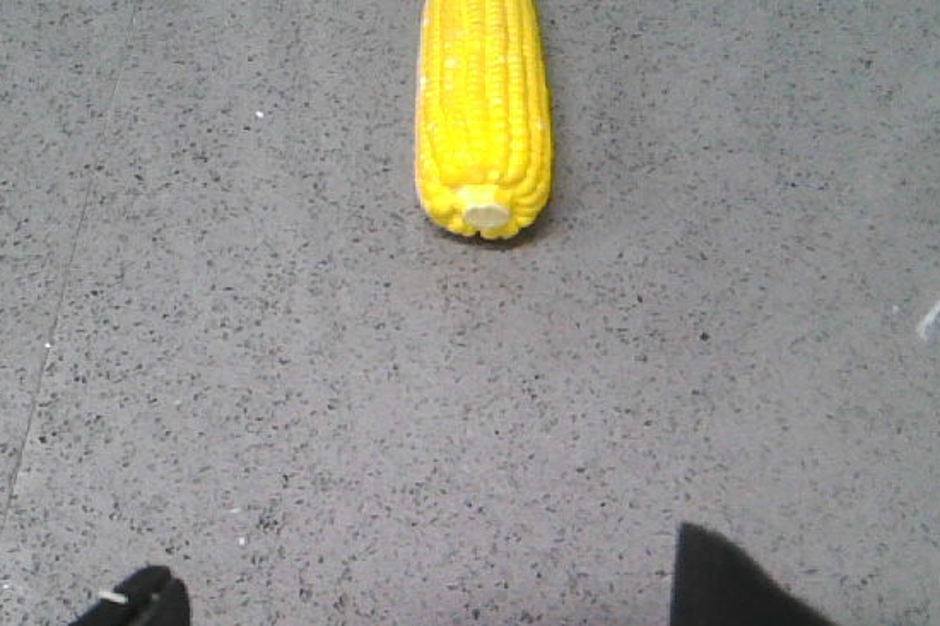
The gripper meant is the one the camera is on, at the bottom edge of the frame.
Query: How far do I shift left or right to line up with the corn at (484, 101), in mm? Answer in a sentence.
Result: The left/right displacement of the corn at (484, 101) relative to the tool tip is 18 mm to the right.
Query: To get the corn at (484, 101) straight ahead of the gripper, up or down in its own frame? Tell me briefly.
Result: The gripper should go up.
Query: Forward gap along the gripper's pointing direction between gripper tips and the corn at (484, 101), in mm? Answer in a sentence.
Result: The fingertips would draw level with the corn at (484, 101) after a forward move of 223 mm.
